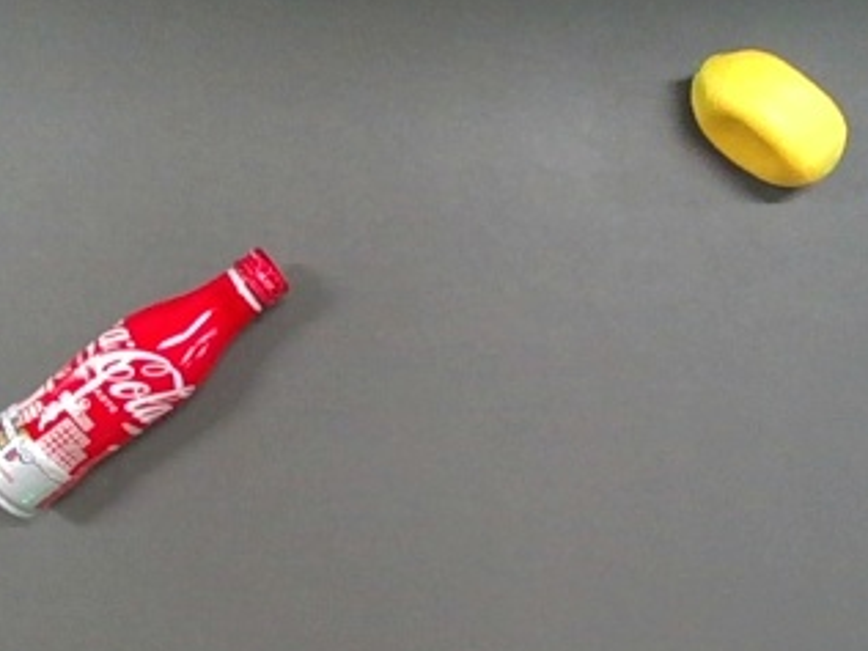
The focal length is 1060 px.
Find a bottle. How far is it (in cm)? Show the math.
Location: (163, 350)
Edge pixels: (99, 339), (160, 417)
Apparent size = sqrt((160 - 99)^2 + (417 - 339)^2) = 99 px
True size ≈ 4.9 cm
Distance = focal length * true size / apparent size = 1060 * 4.9 / 99 = 52.5 cm
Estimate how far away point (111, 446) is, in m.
0.550
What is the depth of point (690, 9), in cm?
56.6
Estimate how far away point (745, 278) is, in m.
0.576
